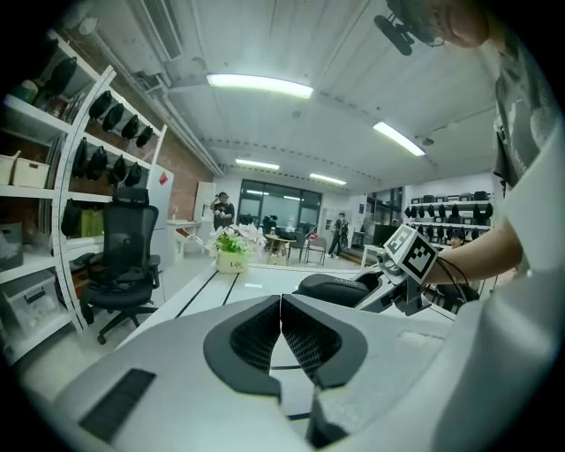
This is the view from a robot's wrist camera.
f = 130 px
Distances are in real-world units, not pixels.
1. how far is it pixel column 302, row 148 to pixel column 159, row 211
Looks like 10.9 feet.
2. Estimate the distance from the camera to pixel column 327, row 105.
Estimated at 5.0 feet.
3. Of the two, pixel column 230, row 133 and pixel column 159, row 211, which is closest to the camera?
Pixel column 159, row 211 is in front.
4. What's the depth to pixel column 386, row 195?
That's 15.6 feet.
5. I'd like the distance from the camera to pixel column 199, row 207.
Depth: 12.2 feet.
6. Does pixel column 302, row 148 sit beyond the 5 feet mark from the camera? Return a boolean.
true
